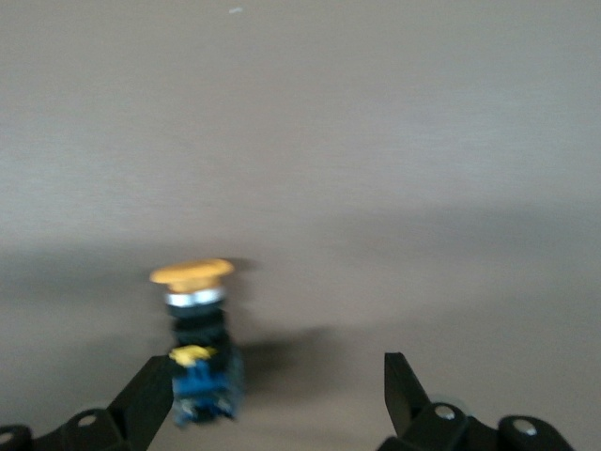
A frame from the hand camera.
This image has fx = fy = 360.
Not the pixel distance, the real one: how far is the spot at pixel column 88, row 425 from the spot at pixel column 43, row 195?
Answer:
roughly 14.7 centimeters
How long would a straight line from the spot at pixel column 479, row 310 to the spot at pixel column 105, row 39 be?
Answer:
roughly 26.1 centimeters
I want to know how far the spot at pixel column 479, row 310 is from the camera.
Answer:
roughly 21.5 centimeters
